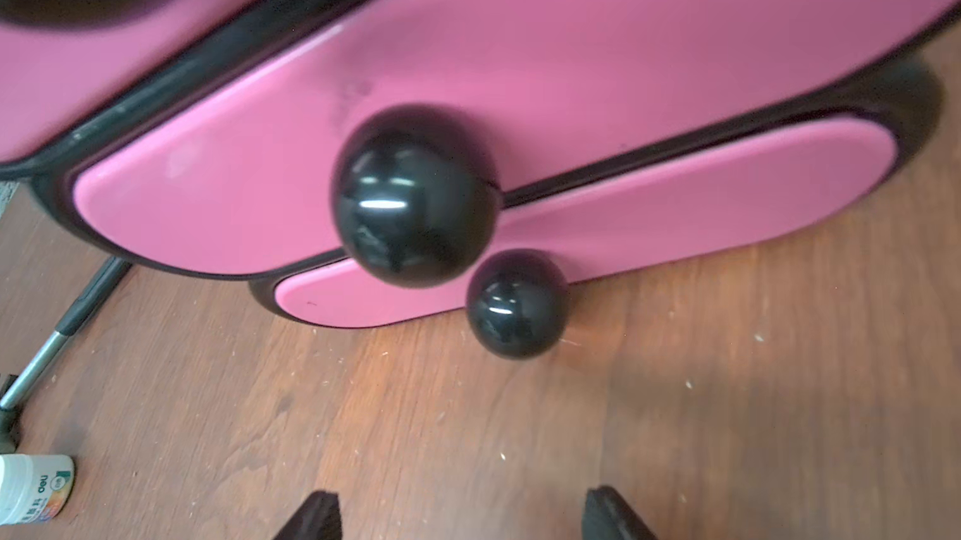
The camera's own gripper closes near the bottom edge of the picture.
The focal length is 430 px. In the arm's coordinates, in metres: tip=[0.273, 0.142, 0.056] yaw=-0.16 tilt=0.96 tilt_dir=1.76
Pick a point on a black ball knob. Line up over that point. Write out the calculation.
Black ball knob: pixel (415, 194)
Going straight down, the gripper lands at: (536, 506)
Offset right in the image ~ 0.014 m, ignoring height (the point only appears left of the landing spot because of the viewpoint)
Offset up in the image ~ 0.046 m
Image right, in the arm's axes = (cos(yaw), sin(yaw)) = (cos(-0.16), sin(-0.16)) = (0.987, -0.159)
Image up, in the arm's axes = (-sin(yaw), cos(yaw)) = (0.159, 0.987)
Move = offset right * image right + offset up * image up = 0.014 * (0.987, -0.159) + 0.046 * (0.159, 0.987) = (0.021, 0.043) m
Target = tip + move = (0.273, 0.142) + (0.021, 0.043) = (0.294, 0.185) m
Distance to move = sqrt(0.021**2 + 0.043**2) = 0.048 m
Lined up before the move (within 0.02 m)? 0.048 >= 0.02, so no
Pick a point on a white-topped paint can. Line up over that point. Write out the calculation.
White-topped paint can: pixel (23, 484)
Going straight down, the gripper lands at: (536, 506)
Offset right in the image ~ -0.283 m
Offset up in the image ~ 0.002 m
Image right, in the arm's axes = (cos(yaw), sin(yaw)) = (cos(-0.16), sin(-0.16)) = (0.987, -0.159)
Image up, in the arm's axes = (-sin(yaw), cos(yaw)) = (0.159, 0.987)
Move = offset right * image right + offset up * image up = -0.283 * (0.987, -0.159) + 0.002 * (0.159, 0.987) = (-0.279, 0.047) m
Target = tip + move = (0.273, 0.142) + (-0.279, 0.047) = (-0.006, 0.189) m
Distance to move = sqrt((-0.279)**2 + 0.047**2) = 0.283 m
Lined up before the move (within 0.02 m)? 0.283 >= 0.02, so no
